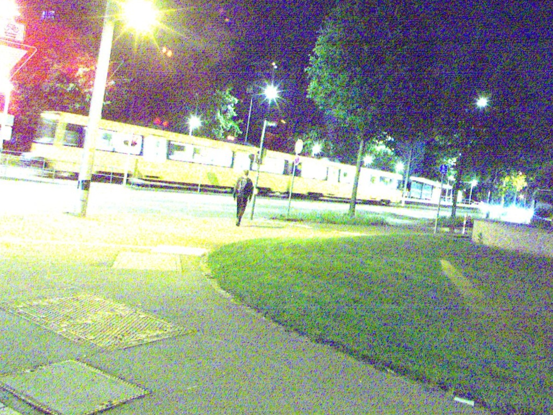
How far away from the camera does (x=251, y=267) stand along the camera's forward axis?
7.75m

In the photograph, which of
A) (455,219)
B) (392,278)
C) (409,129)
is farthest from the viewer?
(455,219)

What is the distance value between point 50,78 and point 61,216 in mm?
37930

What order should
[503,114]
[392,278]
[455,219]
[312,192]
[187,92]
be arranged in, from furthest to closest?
1. [187,92]
2. [312,192]
3. [503,114]
4. [455,219]
5. [392,278]

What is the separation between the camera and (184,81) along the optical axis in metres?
58.0

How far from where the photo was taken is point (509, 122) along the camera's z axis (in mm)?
34951

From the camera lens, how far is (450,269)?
654 centimetres

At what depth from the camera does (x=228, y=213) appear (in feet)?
75.7

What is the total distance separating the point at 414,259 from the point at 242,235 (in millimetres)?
6729

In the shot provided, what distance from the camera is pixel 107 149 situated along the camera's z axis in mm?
30269

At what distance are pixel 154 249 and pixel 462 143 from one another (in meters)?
30.2

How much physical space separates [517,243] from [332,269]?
3058 mm

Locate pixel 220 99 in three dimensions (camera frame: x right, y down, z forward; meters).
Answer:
(-5.91, -11.30, 56.72)

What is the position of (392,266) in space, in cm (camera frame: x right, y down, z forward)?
(159, 78, 690)

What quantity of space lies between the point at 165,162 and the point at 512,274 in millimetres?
28800

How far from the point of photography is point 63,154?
2854 cm

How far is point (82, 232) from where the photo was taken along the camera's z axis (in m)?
10.8

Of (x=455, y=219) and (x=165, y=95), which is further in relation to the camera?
(x=165, y=95)

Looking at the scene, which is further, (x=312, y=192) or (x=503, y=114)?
(x=312, y=192)

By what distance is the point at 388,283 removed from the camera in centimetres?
625

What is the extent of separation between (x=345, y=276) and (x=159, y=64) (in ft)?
241

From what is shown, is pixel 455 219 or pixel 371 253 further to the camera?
pixel 455 219

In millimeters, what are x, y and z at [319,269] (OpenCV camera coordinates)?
(621, 837, 7237)
